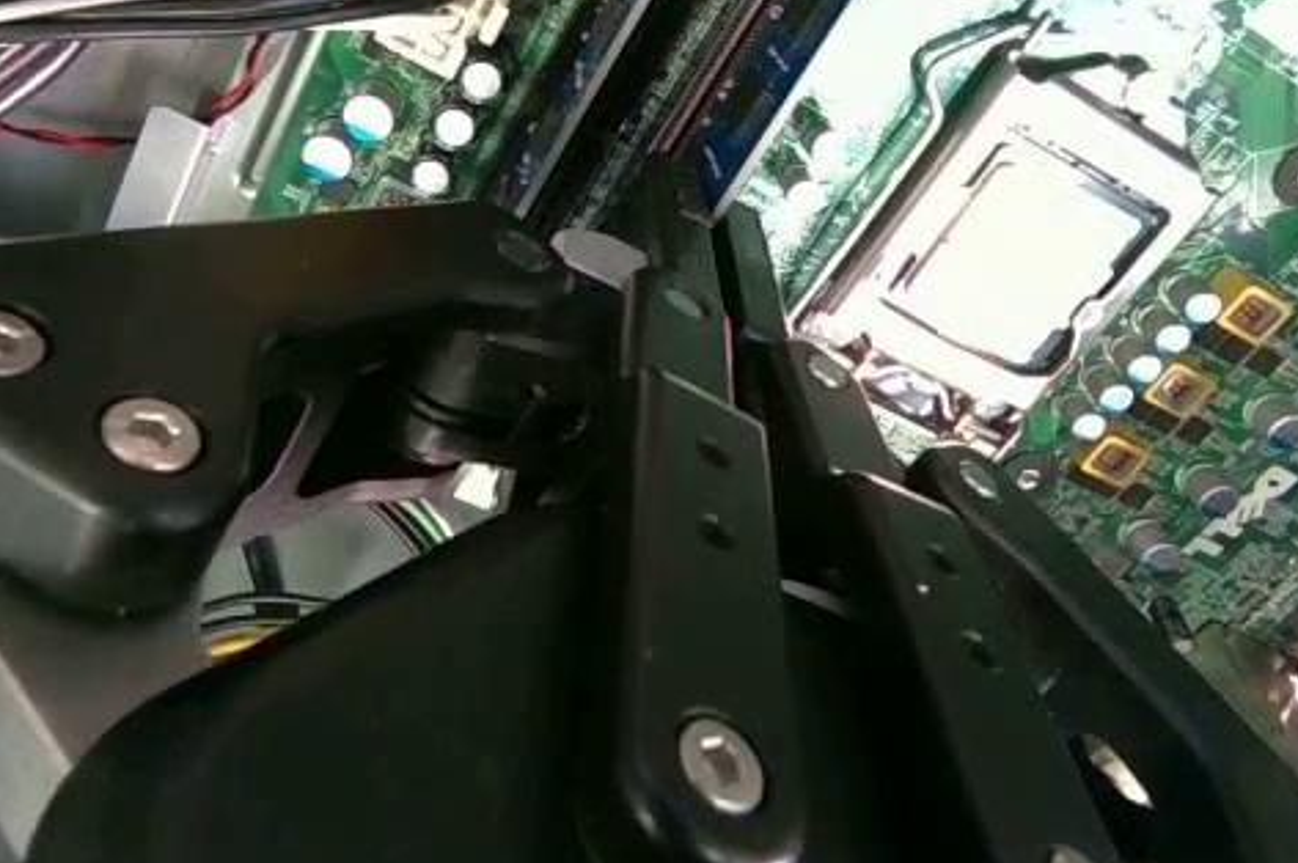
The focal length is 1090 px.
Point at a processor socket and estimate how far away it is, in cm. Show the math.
Location: (1021, 232)
Endpoints: (923, 371), (1113, 108)
Size in pixels = √((1113 − 923)² + (371 − 108)²) = 324 px
True size ≈ 5.5 cm
Depth = focal length × true size / size in pixels = 1090 × 5.5 / 324 = 18.5 cm
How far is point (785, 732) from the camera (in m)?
0.068
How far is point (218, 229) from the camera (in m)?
0.094
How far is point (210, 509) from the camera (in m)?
0.071
